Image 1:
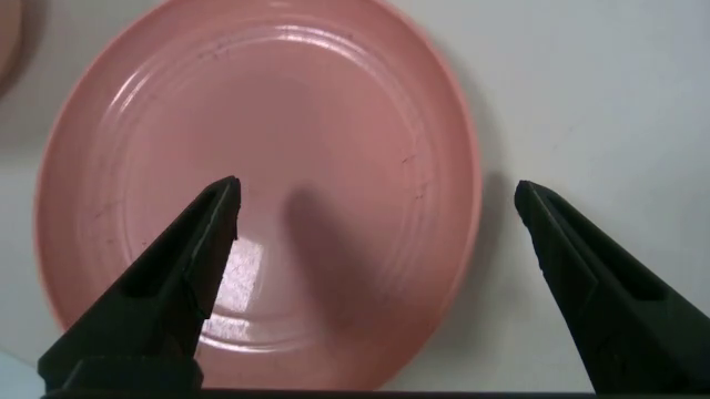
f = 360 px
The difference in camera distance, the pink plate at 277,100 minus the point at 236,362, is 0.024 m.
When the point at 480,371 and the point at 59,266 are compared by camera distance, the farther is the point at 59,266.
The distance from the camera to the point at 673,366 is 0.062 m.
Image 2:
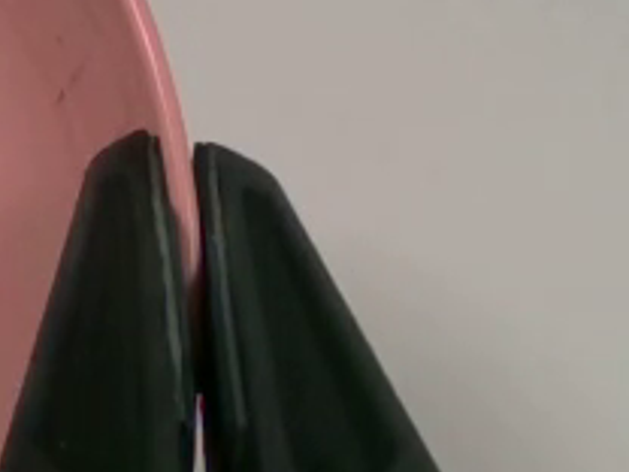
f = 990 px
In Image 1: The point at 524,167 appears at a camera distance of 0.162 m.
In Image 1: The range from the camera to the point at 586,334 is 0.086 m.
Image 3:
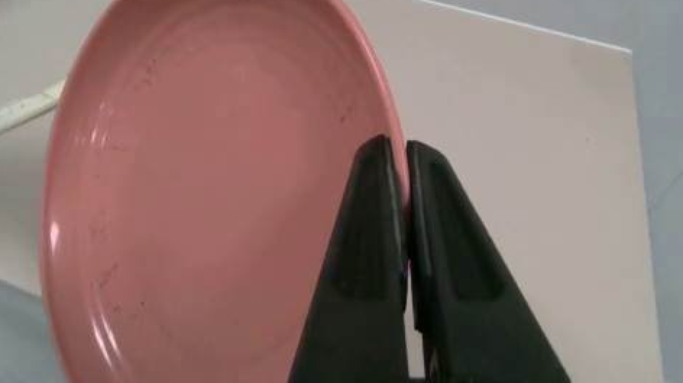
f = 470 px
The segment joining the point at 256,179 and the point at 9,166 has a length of 0.404 m.
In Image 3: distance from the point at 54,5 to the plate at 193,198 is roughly 0.662 m
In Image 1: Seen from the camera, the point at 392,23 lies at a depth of 0.167 m.
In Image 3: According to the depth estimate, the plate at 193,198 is 0.179 m from the camera.
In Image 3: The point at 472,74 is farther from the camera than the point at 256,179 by 0.436 m.
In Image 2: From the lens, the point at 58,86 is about 0.141 m away.
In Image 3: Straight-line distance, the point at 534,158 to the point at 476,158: 0.069 m.
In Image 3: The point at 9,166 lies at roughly 0.454 m from the camera.
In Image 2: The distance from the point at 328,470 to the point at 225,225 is 0.034 m.
